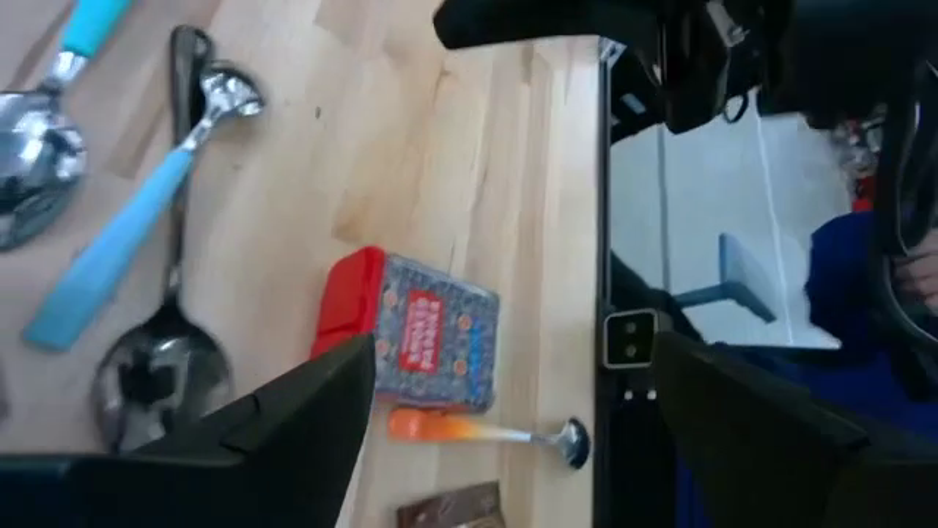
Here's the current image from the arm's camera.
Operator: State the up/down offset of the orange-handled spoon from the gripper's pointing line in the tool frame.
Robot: Down by 0.126 meters.
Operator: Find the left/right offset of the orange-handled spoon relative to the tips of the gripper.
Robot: Left by 0.003 meters.
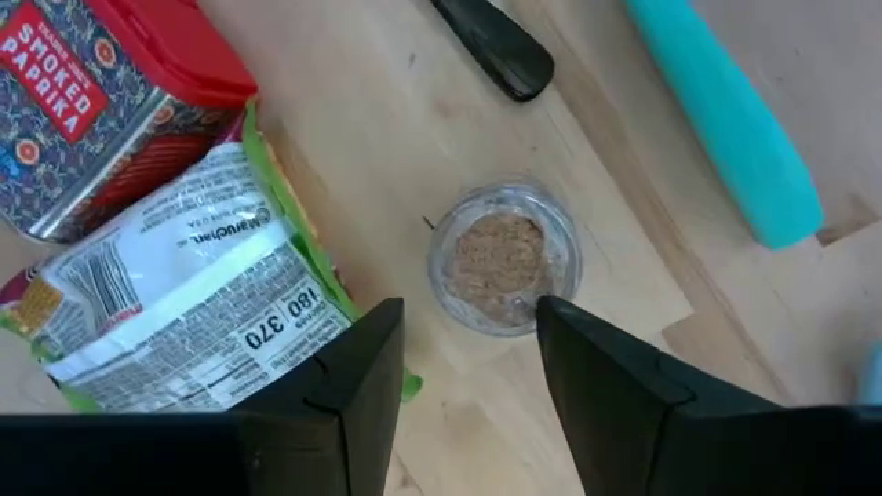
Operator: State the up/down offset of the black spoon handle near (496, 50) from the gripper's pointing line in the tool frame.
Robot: Up by 0.064 meters.
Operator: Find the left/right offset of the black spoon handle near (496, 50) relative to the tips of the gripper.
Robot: Right by 0.008 meters.
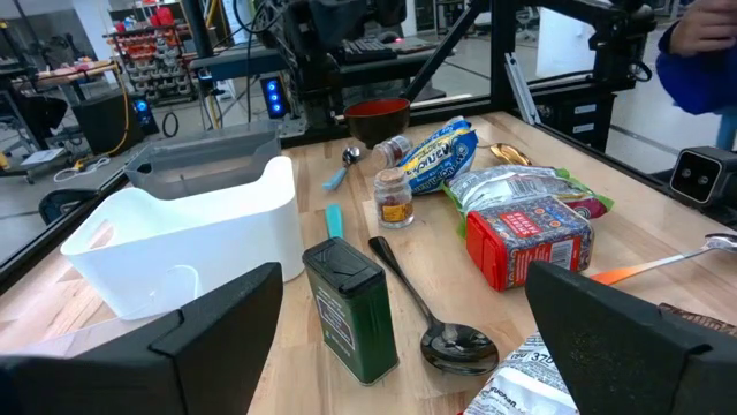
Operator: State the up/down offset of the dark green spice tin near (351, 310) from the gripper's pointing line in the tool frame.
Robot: Down by 0.075 meters.
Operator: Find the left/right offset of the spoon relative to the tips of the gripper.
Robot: Right by 0.040 meters.
